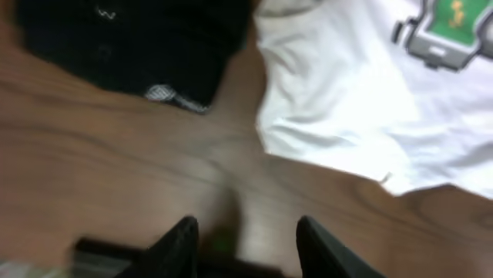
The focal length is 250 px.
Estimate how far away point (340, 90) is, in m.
0.30
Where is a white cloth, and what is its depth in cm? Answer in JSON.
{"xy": [375, 116], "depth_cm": 31.2}
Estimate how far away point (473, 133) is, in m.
0.31
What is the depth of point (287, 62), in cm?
30.0
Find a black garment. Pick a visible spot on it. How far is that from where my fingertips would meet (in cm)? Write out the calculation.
Where the fingertips would meet: at (245, 227), depth: about 9.5 cm
Black garment: at (149, 49), depth: about 24.5 cm
Ahead = object depth - fingertip depth = 24.5 - 9.5 = 15.0 cm
Right of the fingertips: about -9.6 cm
Down from the fingertips: about -12.2 cm
Total distance = sqrt(ahead^2 + right^2 + down^2) = sqrt(15.0^2 + (-9.6)^2 + (-12.2)^2) = 21.6 cm
